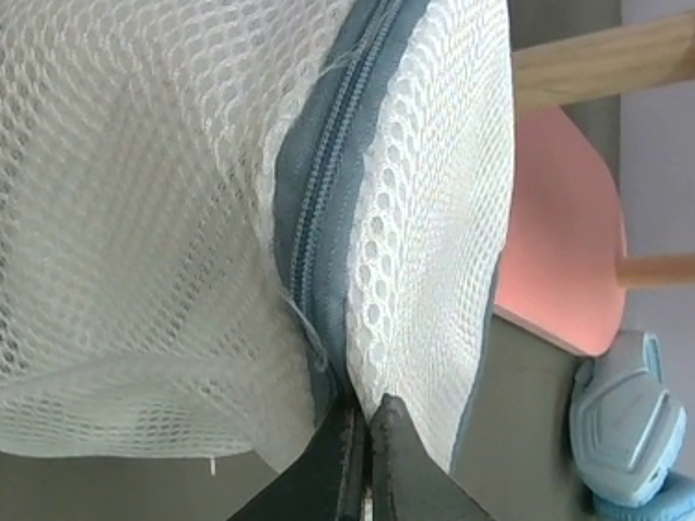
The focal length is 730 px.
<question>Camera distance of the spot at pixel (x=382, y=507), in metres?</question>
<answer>The depth is 0.088 m.</answer>
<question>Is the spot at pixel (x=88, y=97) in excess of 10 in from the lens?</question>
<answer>no</answer>
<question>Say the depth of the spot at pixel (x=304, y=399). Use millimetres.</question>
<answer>Maybe 134 mm.</answer>
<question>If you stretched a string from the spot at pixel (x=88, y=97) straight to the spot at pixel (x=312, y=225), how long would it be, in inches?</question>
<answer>It comes to 2.2 in.</answer>
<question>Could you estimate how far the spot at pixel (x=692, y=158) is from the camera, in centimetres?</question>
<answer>Somewhere near 76.9 cm.</answer>
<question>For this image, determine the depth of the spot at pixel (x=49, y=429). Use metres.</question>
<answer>Close to 0.181 m.</answer>
